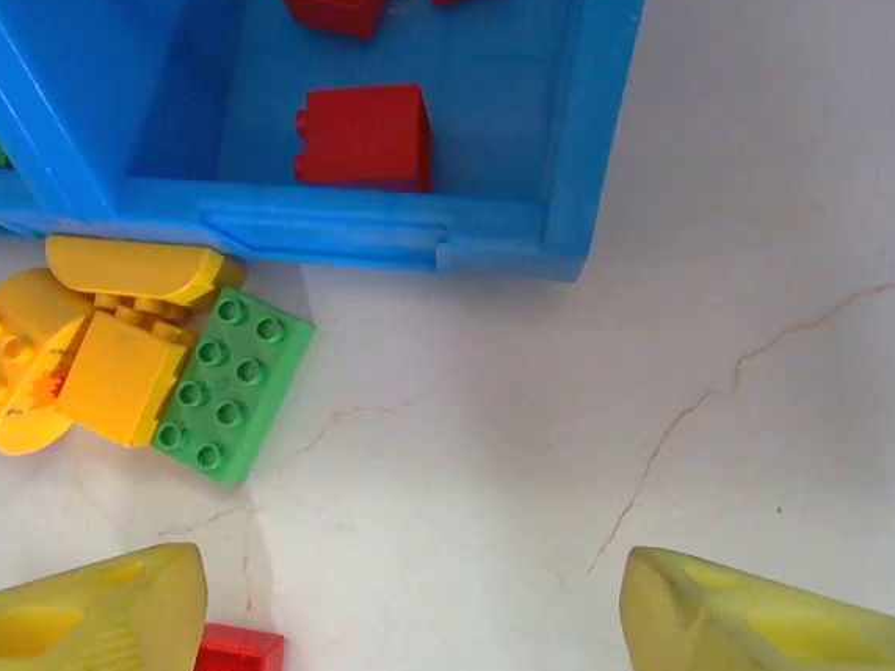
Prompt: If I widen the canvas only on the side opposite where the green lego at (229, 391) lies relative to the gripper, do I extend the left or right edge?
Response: Right.

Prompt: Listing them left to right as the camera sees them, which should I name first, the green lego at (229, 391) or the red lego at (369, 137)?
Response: The green lego.

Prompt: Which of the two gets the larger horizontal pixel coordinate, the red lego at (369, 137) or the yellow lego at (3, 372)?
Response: The red lego.

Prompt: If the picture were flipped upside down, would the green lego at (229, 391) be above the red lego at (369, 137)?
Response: Yes.

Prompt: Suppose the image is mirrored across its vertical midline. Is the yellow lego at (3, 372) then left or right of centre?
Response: Right.

